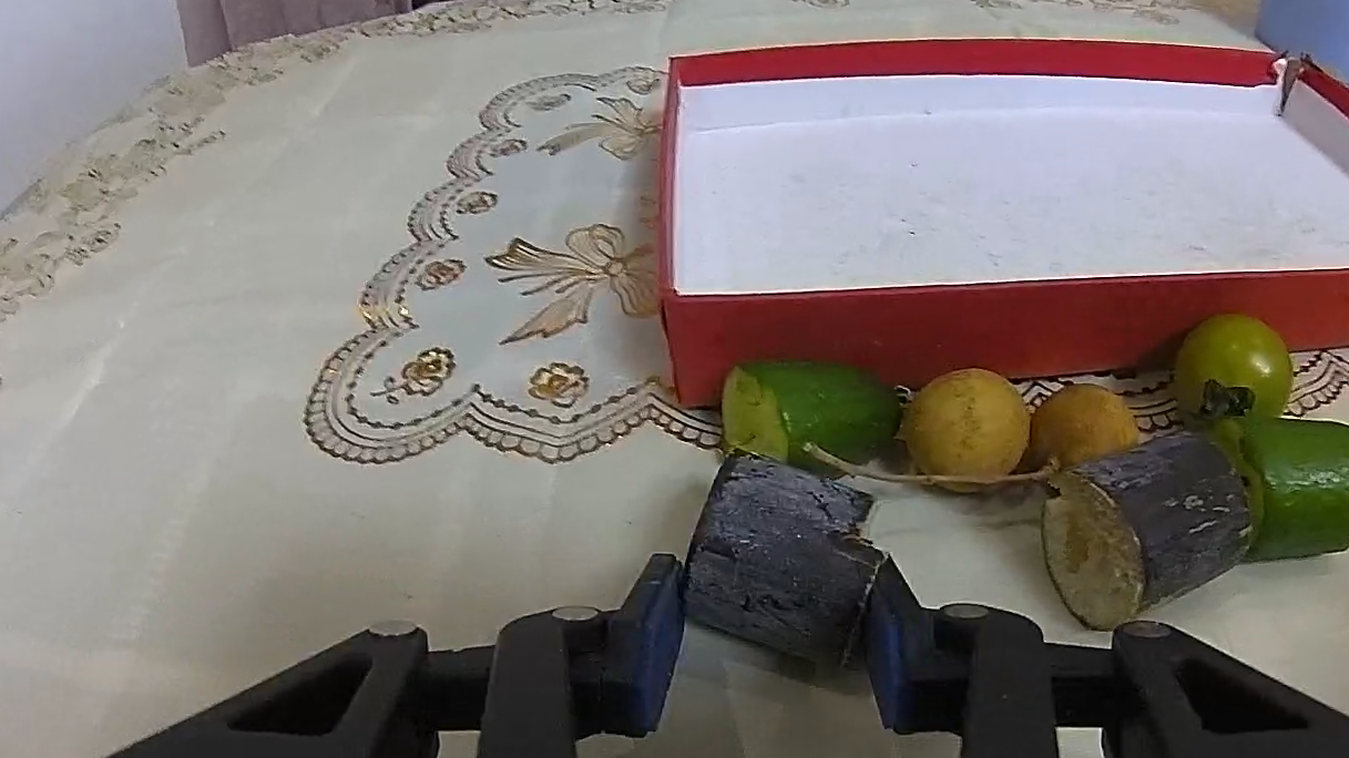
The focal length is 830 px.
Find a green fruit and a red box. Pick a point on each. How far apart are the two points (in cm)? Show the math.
Green fruit: pixel (778, 406), depth ≈ 17.7 cm
Red box: pixel (1074, 321), depth ≈ 20.0 cm
Gap in the image plane ≈ 7.8 cm
Depth gap = 20.0 - 17.7 = 2.3 cm
Straight-line distance = √(gap in the image plane² + depth gap²) = √(7.8² + 2.3²) = 8.1 cm
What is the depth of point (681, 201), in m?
0.299
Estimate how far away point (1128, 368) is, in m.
0.215
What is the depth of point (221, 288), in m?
0.280
